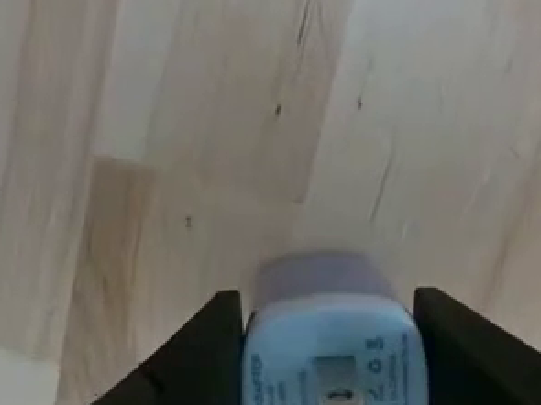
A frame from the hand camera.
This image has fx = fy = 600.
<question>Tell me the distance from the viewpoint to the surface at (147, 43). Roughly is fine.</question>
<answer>about 13 centimeters</answer>
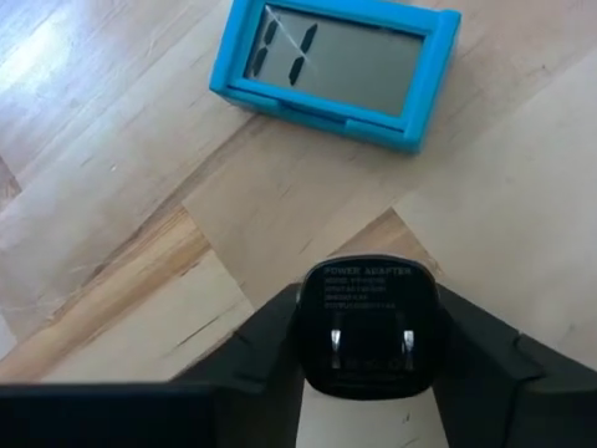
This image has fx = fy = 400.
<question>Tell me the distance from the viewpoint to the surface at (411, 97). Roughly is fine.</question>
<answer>about 10 centimeters</answer>
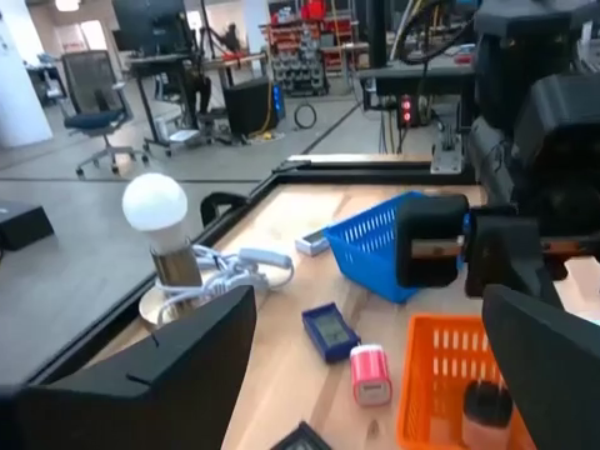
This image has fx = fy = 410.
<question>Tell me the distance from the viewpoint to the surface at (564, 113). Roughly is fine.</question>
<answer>about 17 centimeters</answer>
